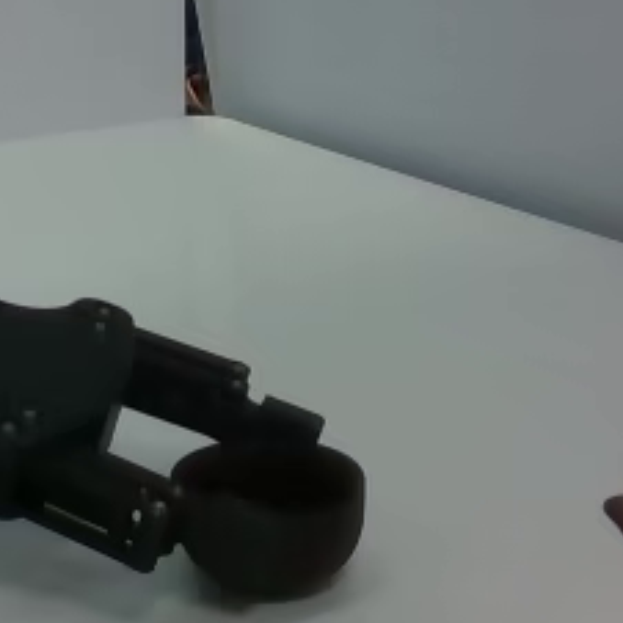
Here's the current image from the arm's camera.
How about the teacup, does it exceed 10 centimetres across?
no
